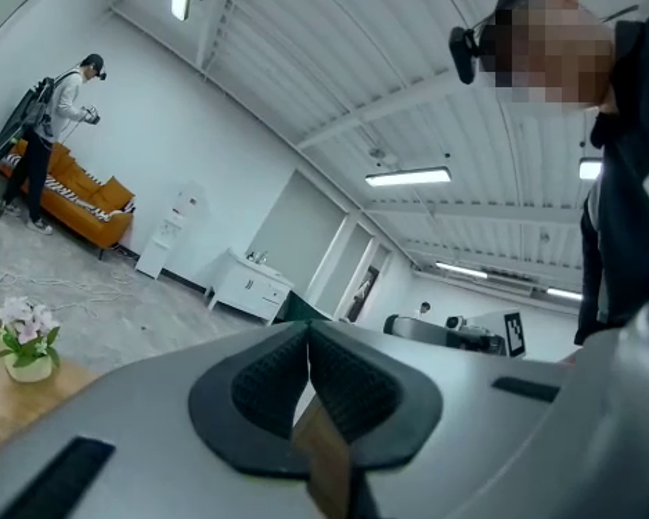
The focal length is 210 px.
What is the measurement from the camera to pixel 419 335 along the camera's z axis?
207 mm

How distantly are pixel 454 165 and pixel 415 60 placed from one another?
4.523 feet

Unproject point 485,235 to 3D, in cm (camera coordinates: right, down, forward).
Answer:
(288.7, -32.5, 327.6)

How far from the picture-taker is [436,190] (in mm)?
2822

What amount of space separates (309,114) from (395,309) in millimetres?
5060

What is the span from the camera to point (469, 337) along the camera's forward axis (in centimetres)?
20.2

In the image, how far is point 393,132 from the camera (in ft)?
7.068

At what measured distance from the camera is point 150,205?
2200mm

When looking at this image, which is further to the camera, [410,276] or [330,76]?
[410,276]

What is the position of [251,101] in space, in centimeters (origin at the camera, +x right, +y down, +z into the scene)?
(-108.1, -233.6, 244.2)

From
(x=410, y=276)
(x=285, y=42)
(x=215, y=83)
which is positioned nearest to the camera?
(x=285, y=42)

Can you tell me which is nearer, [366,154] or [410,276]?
[366,154]

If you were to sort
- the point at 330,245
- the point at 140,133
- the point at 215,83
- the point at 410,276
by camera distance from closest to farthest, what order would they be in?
the point at 140,133, the point at 215,83, the point at 330,245, the point at 410,276

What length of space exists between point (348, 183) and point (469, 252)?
3008 millimetres

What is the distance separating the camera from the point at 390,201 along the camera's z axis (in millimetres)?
3851

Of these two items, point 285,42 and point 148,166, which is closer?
point 285,42

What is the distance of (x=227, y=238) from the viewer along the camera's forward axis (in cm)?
297.8

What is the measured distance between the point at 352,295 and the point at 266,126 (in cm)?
404.6

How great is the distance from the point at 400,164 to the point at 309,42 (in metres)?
1.935

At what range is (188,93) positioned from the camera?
2052 mm

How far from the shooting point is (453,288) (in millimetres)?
4903

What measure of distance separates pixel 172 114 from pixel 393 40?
2.901m

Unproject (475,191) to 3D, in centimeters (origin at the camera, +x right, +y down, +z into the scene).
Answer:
(206.3, -84.1, 241.5)
